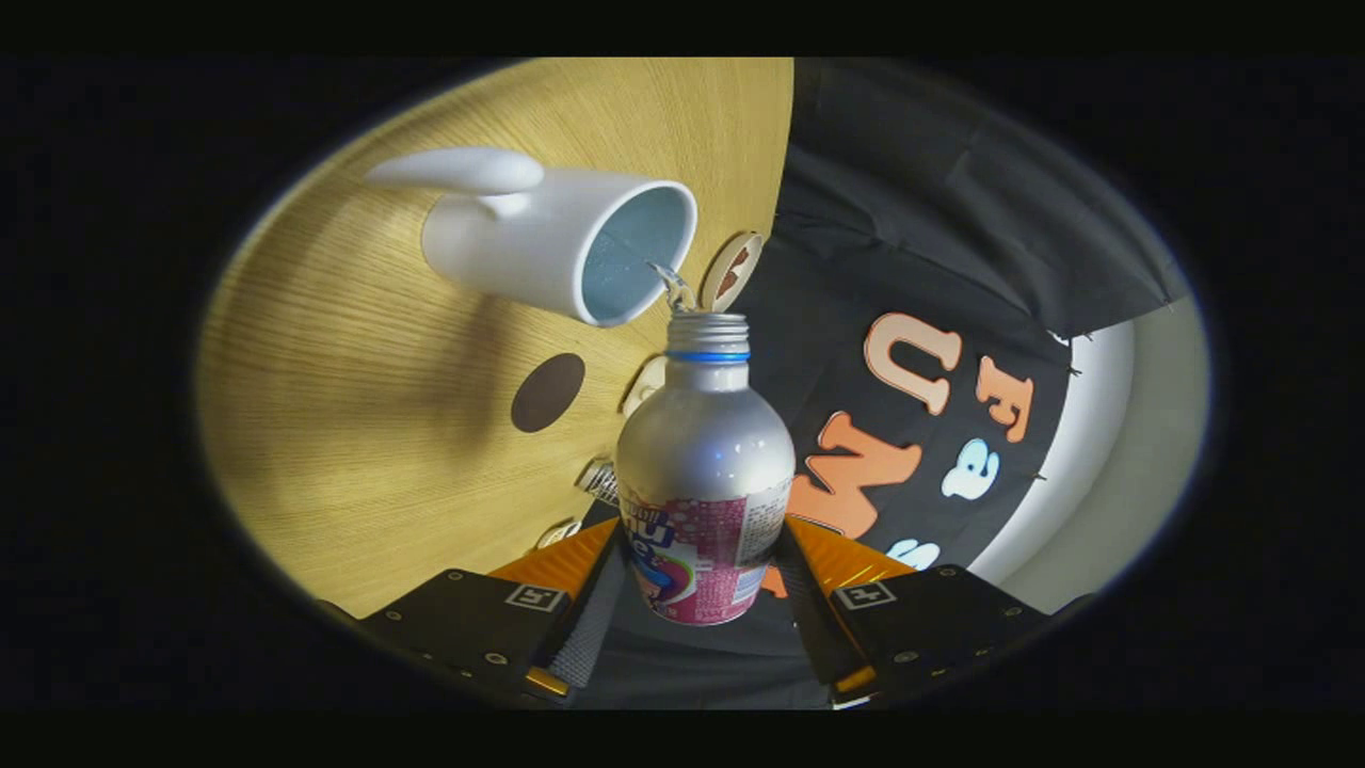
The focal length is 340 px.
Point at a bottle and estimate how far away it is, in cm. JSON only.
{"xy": [704, 446], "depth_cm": 10.0}
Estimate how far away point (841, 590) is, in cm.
7.4
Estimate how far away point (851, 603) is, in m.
0.067
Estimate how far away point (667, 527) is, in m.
0.105
